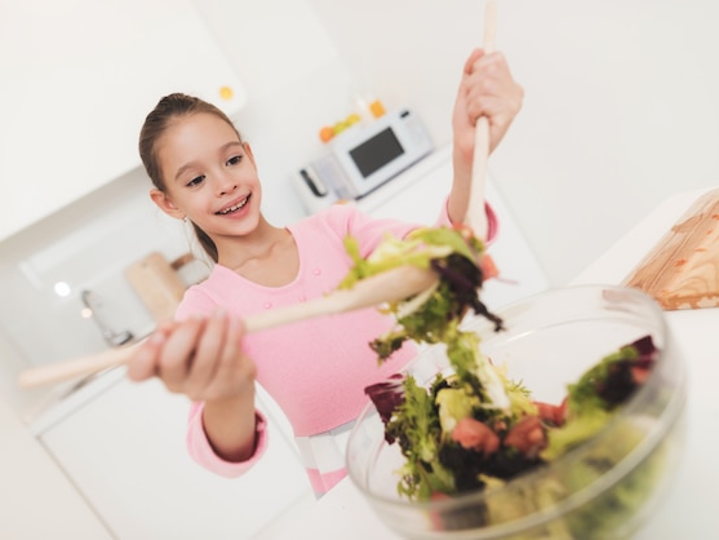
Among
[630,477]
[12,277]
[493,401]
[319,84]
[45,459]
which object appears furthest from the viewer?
[319,84]

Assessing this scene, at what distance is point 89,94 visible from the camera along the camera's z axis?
1.92 meters

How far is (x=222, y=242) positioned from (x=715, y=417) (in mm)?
683

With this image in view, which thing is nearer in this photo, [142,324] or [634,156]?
[634,156]

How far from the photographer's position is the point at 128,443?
71.5 inches

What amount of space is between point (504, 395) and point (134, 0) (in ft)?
6.38

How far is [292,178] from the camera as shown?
8.07 feet

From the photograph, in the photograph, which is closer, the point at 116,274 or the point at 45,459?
the point at 45,459

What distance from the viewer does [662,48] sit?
5.26ft

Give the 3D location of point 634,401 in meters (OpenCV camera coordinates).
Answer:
(0.16, 0.08, 0.38)

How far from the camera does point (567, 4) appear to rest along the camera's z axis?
1744 millimetres

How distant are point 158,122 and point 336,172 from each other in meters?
1.33

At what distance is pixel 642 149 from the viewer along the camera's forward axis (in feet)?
5.80

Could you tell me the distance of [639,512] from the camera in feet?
1.38

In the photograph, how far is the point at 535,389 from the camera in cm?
65

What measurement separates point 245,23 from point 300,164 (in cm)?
56

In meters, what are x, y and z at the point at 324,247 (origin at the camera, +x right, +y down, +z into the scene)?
(-0.06, -0.04, 1.01)

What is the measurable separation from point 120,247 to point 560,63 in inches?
61.5

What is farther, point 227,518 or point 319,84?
point 319,84

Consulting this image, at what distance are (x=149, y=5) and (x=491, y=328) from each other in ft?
5.95

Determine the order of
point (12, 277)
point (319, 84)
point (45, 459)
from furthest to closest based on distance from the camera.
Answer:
point (319, 84), point (12, 277), point (45, 459)

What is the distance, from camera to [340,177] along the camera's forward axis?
2.25 meters

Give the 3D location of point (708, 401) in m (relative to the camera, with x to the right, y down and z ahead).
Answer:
(0.31, 0.12, 0.58)
